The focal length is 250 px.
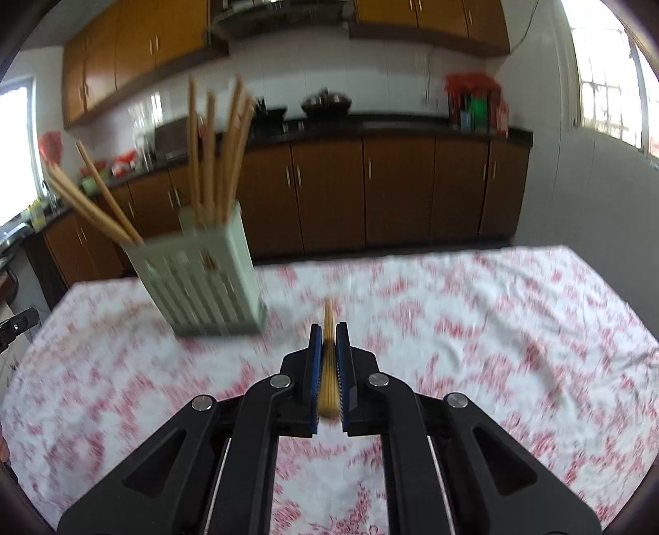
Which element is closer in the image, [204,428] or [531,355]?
[204,428]

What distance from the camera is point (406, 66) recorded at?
133.1cm

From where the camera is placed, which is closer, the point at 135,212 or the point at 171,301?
the point at 171,301

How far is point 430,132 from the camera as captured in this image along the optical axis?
1134mm

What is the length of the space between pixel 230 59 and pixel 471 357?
6.797 ft

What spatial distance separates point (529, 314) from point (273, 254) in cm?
140.4

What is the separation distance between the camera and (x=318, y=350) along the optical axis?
9.7cm

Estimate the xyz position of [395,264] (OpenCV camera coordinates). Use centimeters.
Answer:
(10.1, -0.4, 38.0)

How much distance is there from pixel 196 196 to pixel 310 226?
1.26 meters

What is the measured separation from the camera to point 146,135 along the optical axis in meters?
1.40

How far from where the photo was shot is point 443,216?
1407 millimetres

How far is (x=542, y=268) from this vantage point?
1.112 feet

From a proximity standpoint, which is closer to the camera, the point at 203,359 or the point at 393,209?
the point at 203,359

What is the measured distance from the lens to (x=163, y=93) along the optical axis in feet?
4.34

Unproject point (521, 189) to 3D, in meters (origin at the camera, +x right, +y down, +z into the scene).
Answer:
(1.286, -0.523, 1.279)

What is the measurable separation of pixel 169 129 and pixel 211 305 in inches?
76.65

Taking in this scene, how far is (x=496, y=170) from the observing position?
122.2 centimetres

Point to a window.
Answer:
[609, 74]
